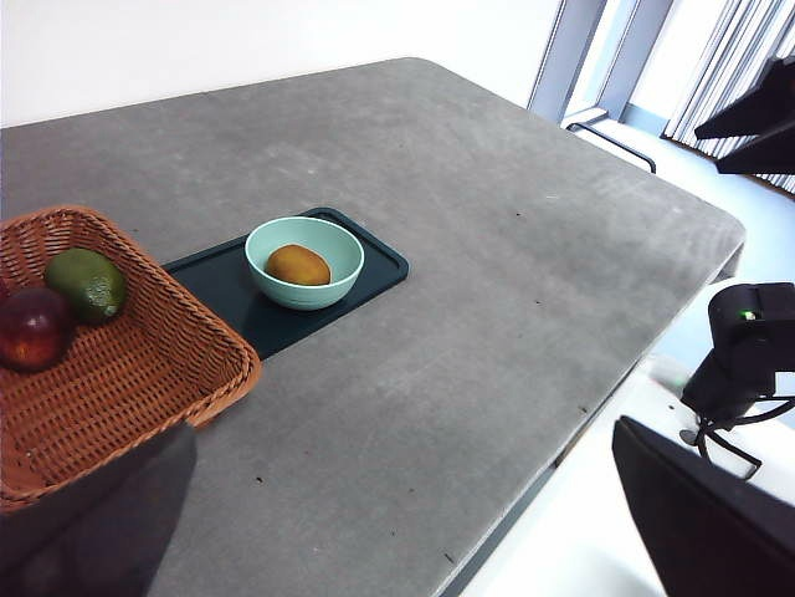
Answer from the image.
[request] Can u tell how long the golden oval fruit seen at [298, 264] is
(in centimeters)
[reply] 6.5 centimeters
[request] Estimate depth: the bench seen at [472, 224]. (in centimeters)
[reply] 78.8 centimeters
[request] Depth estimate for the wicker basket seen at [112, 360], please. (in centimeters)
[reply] 48.9 centimeters
